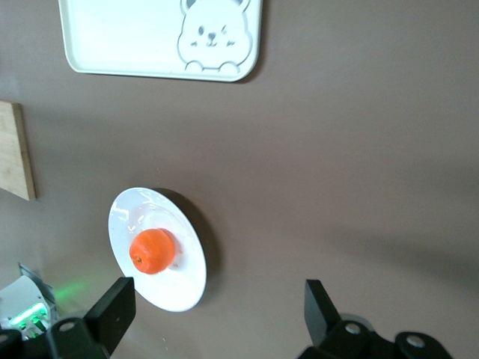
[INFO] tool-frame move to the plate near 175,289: 102 mm left; 171 mm down; 327 mm forward.
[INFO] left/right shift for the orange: 128 mm left.
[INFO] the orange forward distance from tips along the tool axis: 287 mm.
